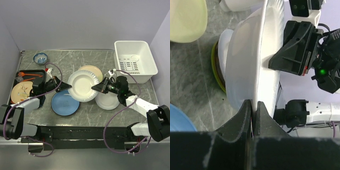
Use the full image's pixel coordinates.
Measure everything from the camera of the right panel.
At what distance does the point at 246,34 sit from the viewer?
0.560 feet

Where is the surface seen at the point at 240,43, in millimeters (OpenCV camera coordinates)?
(-14, -43, 173)

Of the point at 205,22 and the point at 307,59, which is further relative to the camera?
the point at 205,22

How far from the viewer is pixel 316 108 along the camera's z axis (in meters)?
0.54

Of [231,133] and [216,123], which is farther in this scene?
[216,123]

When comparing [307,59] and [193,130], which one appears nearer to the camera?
[193,130]

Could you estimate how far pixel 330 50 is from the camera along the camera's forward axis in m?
0.36

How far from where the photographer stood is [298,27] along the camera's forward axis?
308mm

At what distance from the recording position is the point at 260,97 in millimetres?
246

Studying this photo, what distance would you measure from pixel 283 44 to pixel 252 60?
171mm

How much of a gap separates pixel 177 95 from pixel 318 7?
31.0 cm

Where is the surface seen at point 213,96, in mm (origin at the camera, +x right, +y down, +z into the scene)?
(-94, 26, 376)

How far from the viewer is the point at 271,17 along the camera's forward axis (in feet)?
0.74

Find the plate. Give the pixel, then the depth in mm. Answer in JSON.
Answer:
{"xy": [251, 63], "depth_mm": 146}

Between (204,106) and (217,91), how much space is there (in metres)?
0.06

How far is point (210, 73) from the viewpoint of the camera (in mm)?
384

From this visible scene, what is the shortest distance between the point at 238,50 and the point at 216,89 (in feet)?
0.77

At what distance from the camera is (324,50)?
0.36 metres
